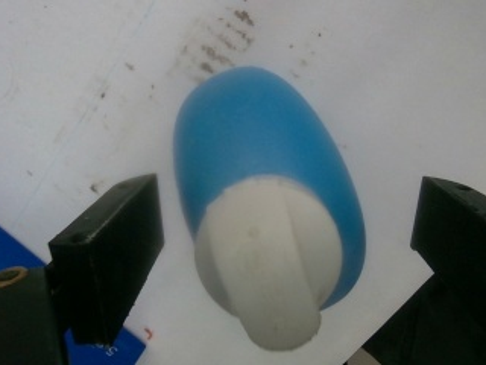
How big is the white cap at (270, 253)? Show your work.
Real size: about 3.1 cm
Opposite edges: (217, 196), (319, 306)
Size in pixels = sqrt((319 - 217)^2 + (306 - 196)^2) = 150 px
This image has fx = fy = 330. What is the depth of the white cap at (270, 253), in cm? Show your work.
Distance from the camera = focal length * real size / size in pixels = 330 * 3.1 / 150 = 6.8 cm
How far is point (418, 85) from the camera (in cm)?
23.7
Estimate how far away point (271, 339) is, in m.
0.064
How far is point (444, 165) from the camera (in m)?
0.245
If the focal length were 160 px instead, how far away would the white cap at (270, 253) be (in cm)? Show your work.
Distance from the camera = focal length * real size / size in pixels = 160 * 3.1 / 150 = 3.3 cm
